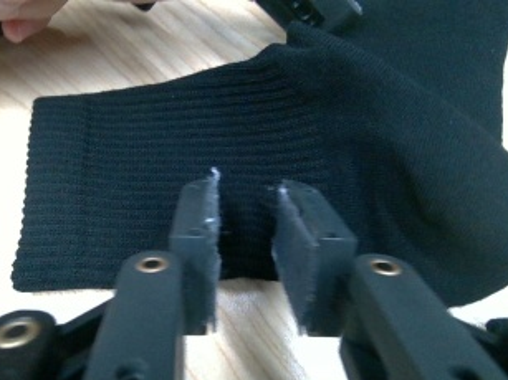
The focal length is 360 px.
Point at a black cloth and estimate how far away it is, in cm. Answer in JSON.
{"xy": [356, 113], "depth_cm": 10.6}
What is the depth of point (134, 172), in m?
0.11
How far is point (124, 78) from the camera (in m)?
0.15
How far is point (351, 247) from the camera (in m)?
0.07
